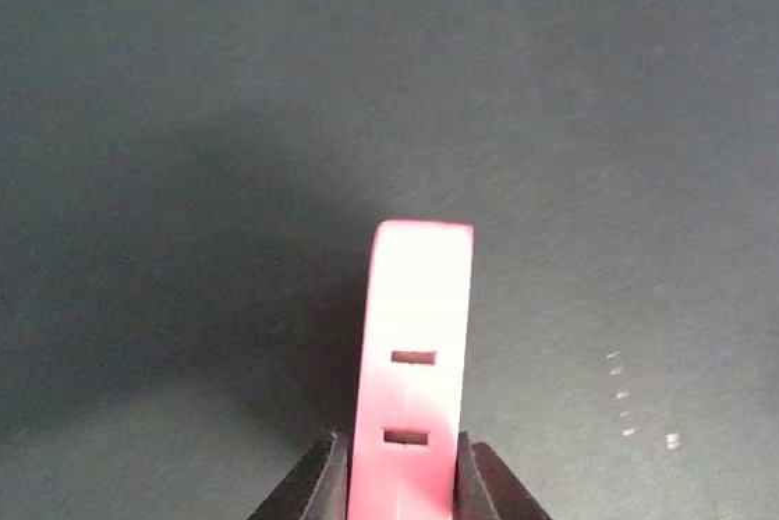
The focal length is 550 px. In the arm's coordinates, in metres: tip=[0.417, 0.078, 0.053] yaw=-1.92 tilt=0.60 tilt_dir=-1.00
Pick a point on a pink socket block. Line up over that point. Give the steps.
Pink socket block: at (411, 389)
Spot straight below the gripper: (402, 470)
Gap right in the image ≈ -0.001 m
Gap up in the image ≈ 0.015 m
Image right, in the arm's axes = (cos(yaw), sin(yaw)) = (cos(-1.92), sin(-1.92)) = (-0.342, -0.940)
Image up, in the arm's axes = (-sin(yaw), cos(yaw)) = (0.940, -0.342)
Move = gap right * image right + gap up * image up = -0.001 * (-0.342, -0.940) + 0.015 * (0.940, -0.342) = (0.014, -0.004) m
Target = tip + move = (0.417, 0.078) + (0.014, -0.004) = (0.431, 0.074) m
Distance to move = sqrt(0.014^2 + (-0.004)^2) = 0.015 m
Already lined up (within 0.02 m)? 0.015 < 0.02, so yes
